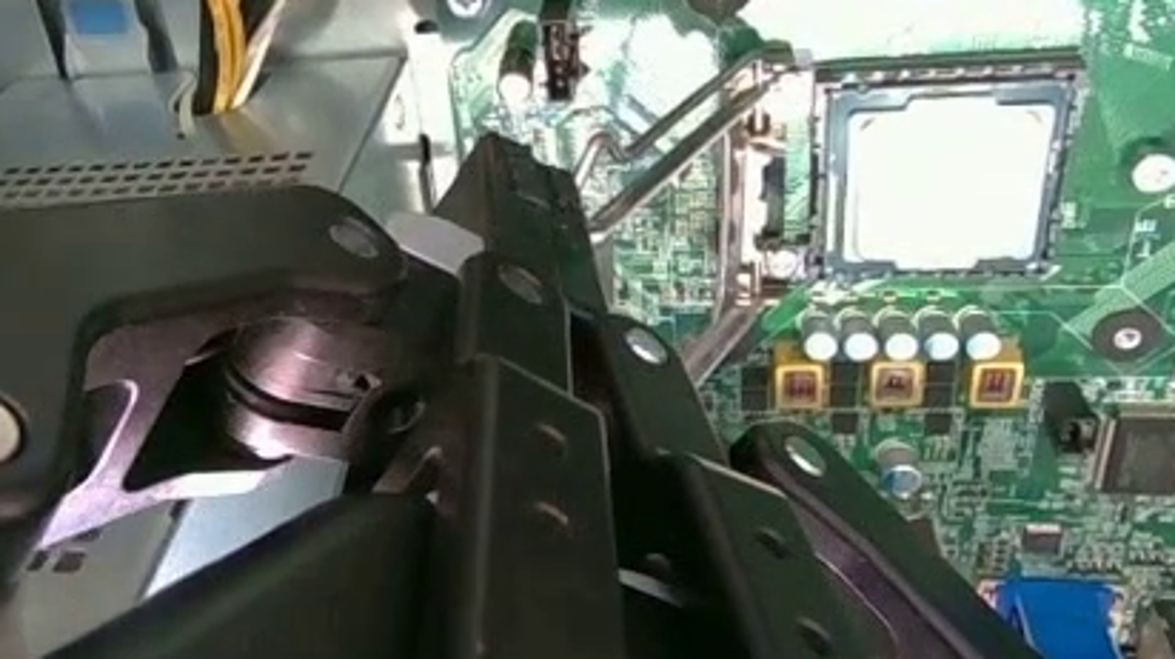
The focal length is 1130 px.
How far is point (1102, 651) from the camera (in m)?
0.236
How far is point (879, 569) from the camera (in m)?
0.106
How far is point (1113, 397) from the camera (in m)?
0.224
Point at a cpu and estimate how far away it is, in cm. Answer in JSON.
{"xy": [951, 175], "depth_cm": 19.8}
